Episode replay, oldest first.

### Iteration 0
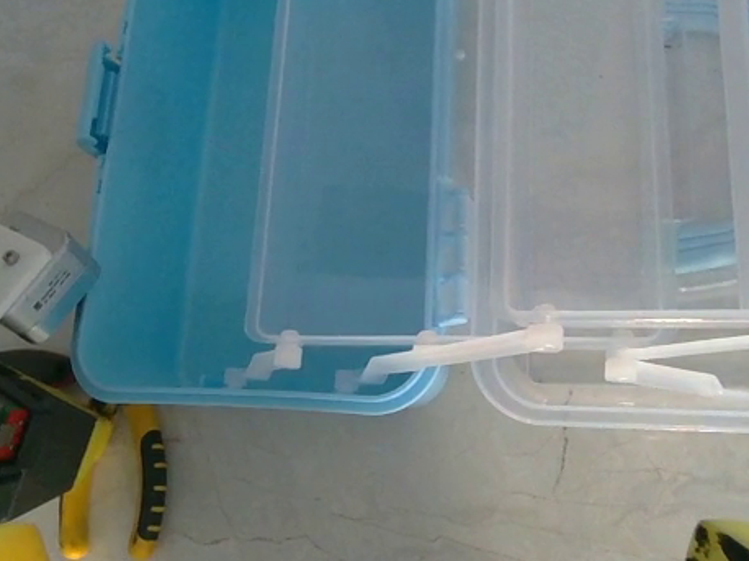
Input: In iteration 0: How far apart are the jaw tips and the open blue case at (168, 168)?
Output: 26.8 cm

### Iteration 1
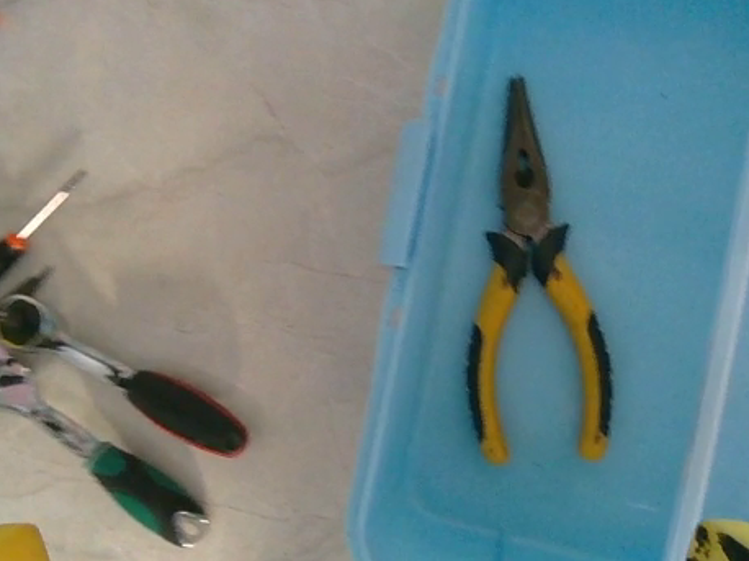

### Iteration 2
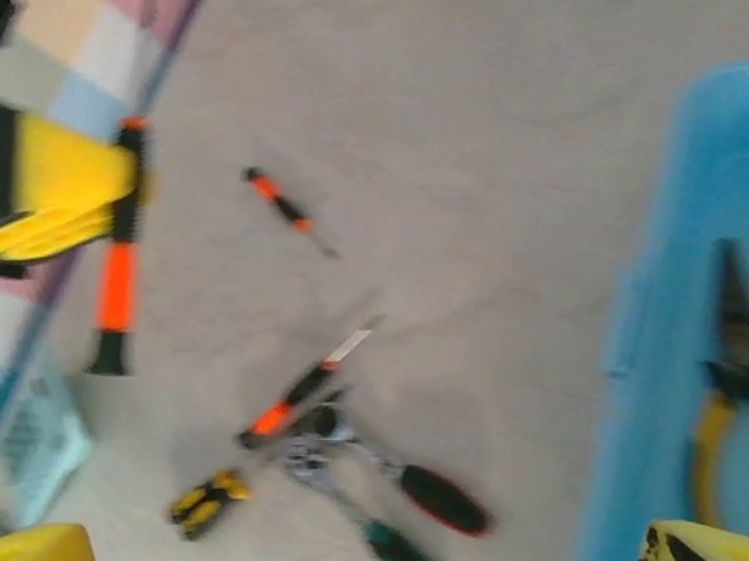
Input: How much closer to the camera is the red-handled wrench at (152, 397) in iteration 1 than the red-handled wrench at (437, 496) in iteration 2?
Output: 7.3 cm
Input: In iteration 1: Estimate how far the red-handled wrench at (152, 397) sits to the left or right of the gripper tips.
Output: 9.8 cm left
